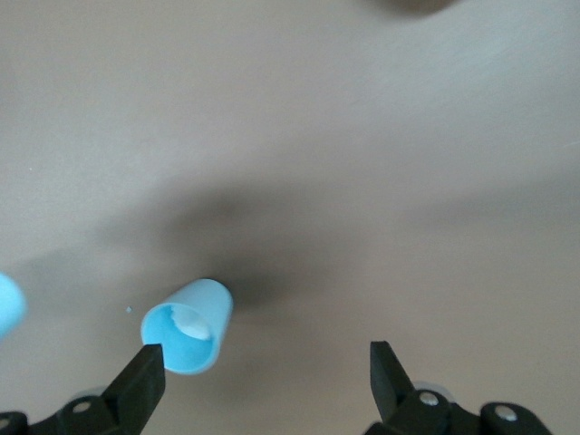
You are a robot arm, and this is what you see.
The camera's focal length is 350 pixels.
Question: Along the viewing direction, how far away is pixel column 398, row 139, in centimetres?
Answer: 34.1

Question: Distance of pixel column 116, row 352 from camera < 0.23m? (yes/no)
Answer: No

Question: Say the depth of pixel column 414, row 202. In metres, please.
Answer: 0.355

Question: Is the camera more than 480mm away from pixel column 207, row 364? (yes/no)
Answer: No

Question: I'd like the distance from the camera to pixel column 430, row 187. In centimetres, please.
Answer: 34.9

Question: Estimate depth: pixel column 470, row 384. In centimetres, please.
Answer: 40.0

